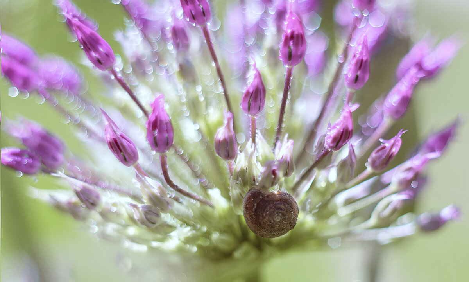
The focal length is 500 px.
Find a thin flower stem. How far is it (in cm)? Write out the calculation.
Position in the image: (330, 94)
Edge pixels: (299, 162), (359, 18)
Size in the image = √((359 − 299)² + (162 − 18)²) = 156 px
Actual size ≈ 1.8 cm
Distance = focal length × actual size / size in the image = 500 × 1.8 / 156 = 5.8 cm
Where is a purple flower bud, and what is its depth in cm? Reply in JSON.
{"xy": [39, 142], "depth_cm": 5.8}
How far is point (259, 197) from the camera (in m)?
0.047
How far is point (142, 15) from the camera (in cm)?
6.5
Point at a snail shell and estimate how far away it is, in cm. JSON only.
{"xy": [269, 212], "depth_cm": 4.6}
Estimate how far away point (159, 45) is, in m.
0.068
